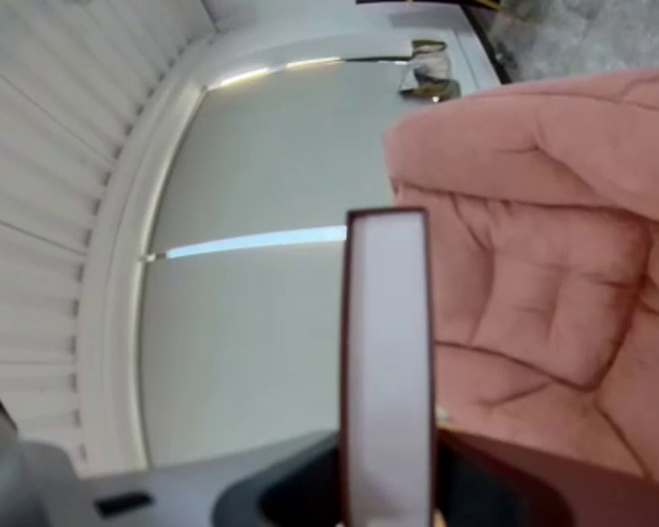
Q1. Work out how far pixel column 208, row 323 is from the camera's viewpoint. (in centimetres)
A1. 133.1 centimetres, roughly.

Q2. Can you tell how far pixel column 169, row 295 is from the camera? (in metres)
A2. About 1.478 metres.

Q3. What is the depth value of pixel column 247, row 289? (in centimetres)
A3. I'd say 132.2 centimetres.

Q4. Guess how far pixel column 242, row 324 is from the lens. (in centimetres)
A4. It's 126.7 centimetres away.

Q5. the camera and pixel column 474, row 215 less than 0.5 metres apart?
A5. Yes.

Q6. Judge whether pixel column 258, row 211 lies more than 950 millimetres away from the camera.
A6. Yes.

